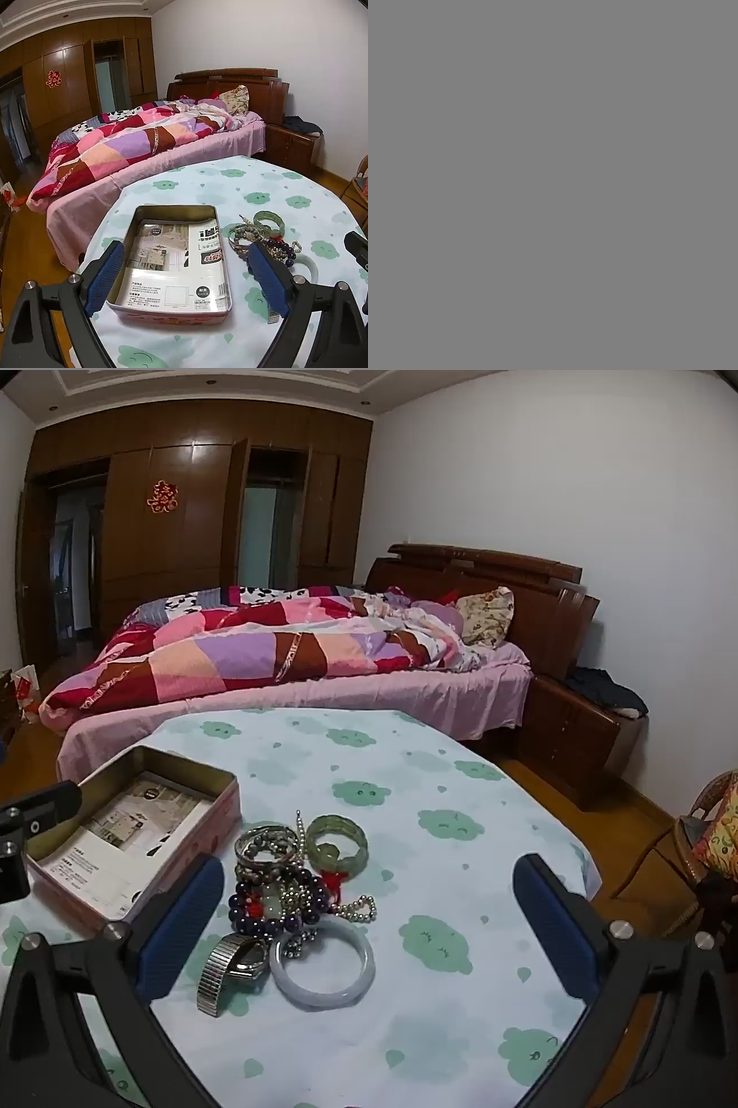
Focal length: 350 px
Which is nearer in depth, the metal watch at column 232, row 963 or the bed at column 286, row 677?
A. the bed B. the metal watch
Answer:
B
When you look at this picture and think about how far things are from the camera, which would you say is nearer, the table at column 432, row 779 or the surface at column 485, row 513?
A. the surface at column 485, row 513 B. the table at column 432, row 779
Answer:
B
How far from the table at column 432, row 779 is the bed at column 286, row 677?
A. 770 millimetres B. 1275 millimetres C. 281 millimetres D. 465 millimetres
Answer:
A
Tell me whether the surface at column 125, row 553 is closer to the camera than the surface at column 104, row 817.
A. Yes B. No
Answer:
B
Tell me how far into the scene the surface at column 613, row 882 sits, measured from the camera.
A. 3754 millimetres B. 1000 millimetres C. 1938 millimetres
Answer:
B
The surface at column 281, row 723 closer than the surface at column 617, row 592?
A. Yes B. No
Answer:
A
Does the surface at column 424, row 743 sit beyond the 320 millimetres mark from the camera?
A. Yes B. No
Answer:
A
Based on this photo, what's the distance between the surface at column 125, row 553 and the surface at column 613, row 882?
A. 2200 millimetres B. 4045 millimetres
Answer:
B
